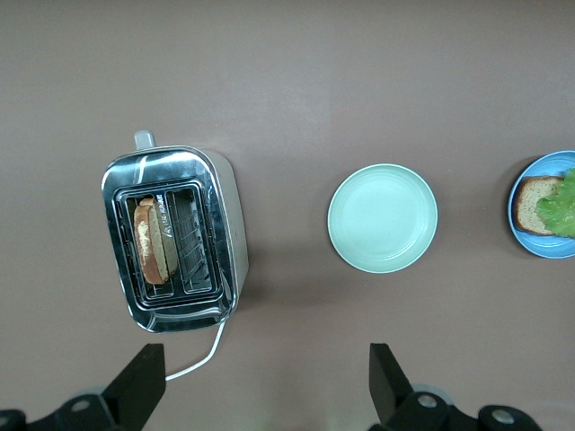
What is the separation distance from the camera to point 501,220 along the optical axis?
648mm

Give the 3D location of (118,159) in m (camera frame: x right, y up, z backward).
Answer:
(-0.217, 0.076, -0.437)

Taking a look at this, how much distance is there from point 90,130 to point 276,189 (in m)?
0.341

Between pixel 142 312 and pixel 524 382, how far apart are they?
74.7 cm

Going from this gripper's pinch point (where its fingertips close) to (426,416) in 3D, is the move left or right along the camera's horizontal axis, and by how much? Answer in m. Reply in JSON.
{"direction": "right", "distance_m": 0.049}

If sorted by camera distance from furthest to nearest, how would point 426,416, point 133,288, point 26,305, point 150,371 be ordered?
point 26,305 > point 133,288 > point 150,371 > point 426,416

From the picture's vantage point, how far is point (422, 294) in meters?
0.668

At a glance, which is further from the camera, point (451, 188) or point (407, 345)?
point (407, 345)

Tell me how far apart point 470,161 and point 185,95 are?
20.48 inches

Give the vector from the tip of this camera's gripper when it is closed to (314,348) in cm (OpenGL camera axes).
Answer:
(5.9, -19.2, -51.7)

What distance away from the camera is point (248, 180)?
2.050ft

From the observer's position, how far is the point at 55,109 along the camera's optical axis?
0.597 metres

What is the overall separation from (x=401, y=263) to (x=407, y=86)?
31.5 cm

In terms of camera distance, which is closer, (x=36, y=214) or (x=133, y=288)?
(x=133, y=288)

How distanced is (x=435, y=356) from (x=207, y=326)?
473 mm

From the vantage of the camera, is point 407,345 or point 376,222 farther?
point 407,345

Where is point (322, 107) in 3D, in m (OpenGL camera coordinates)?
(0.055, 0.196, -0.608)

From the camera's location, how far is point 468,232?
651mm

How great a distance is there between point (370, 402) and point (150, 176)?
0.607m

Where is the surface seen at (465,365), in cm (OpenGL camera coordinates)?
(35.3, -29.3, -69.5)

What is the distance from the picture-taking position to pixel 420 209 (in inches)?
24.87

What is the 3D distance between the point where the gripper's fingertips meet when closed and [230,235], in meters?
0.315

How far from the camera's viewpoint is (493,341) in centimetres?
68.9

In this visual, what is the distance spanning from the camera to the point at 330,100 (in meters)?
0.606

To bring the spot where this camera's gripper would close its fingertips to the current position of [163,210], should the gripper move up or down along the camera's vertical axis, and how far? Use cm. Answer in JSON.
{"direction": "up", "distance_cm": 7.4}

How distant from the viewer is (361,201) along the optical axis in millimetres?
630

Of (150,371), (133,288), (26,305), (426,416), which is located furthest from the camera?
(26,305)
